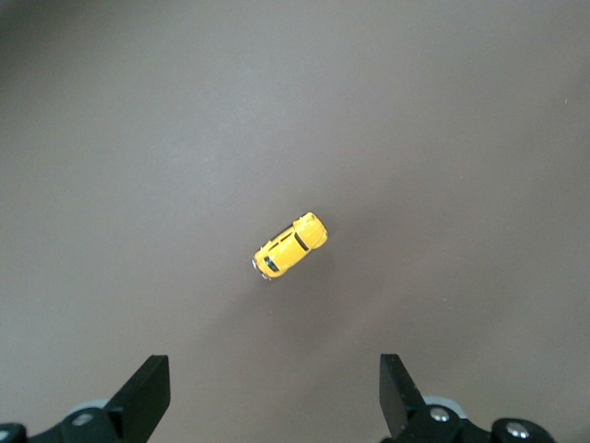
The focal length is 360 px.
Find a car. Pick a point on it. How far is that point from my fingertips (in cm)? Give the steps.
Where the fingertips would meet: at (275, 360), depth ≈ 16.4 cm
Car: at (292, 246), depth ≈ 47.7 cm
Forward = object depth - fingertip depth = 47.7 - 16.4 = 31.3 cm
Right of the fingertips ≈ 0.3 cm
Down from the fingertips ≈ -3.4 cm
Total distance = √(forward² + right² + down²) = √(31.3² + 0.3² + (-3.4)²) = 31.5 cm
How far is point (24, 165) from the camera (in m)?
0.461
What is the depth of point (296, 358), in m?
0.528
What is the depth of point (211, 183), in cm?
48.6
